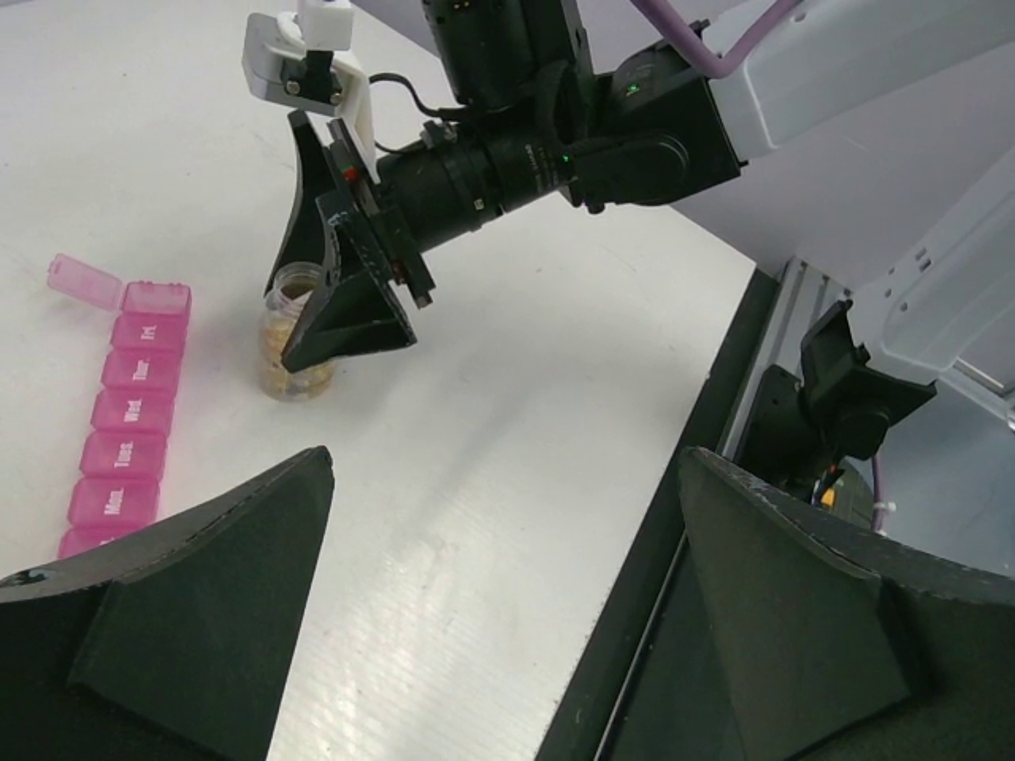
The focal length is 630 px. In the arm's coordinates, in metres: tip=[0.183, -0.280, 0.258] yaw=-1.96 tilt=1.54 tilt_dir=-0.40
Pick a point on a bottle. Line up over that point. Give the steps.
Bottle: at (297, 278)
Going straight down, the gripper lands at: (363, 683)
Error right in the image: about -0.080 m
Error up in the image: about 0.204 m
Image right, in the arm's axes = (cos(yaw), sin(yaw)) = (cos(-1.96), sin(-1.96)) = (-0.379, -0.925)
Image up, in the arm's axes = (-sin(yaw), cos(yaw)) = (0.925, -0.379)
Move = error right * image right + error up * image up = -0.080 * (-0.379, -0.925) + 0.204 * (0.925, -0.379) = (0.219, -0.003) m
New position = tip + move = (0.183, -0.280) + (0.219, -0.003) = (0.402, -0.283) m
Distance to move = sqrt(0.219^2 + (-0.003)^2) = 0.219 m
Already lined up (within 0.02 m)? 0.219 >= 0.02, so no
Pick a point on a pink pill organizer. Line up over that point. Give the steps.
Pink pill organizer: at (114, 503)
Going straight down, the gripper lands at: (363, 683)
Error right in the image: about -0.144 m
Error up in the image: about 0.073 m
Image right, in the arm's axes = (cos(yaw), sin(yaw)) = (cos(-1.96), sin(-1.96)) = (-0.379, -0.925)
Image up, in the arm's axes = (-sin(yaw), cos(yaw)) = (0.925, -0.379)
Move = error right * image right + error up * image up = -0.144 * (-0.379, -0.925) + 0.073 * (0.925, -0.379) = (0.122, 0.106) m
New position = tip + move = (0.183, -0.280) + (0.122, 0.106) = (0.305, -0.174) m
Distance to move = sqrt(0.122^2 + 0.106^2) = 0.162 m
Already lined up (within 0.02 m)? 0.162 >= 0.02, so no
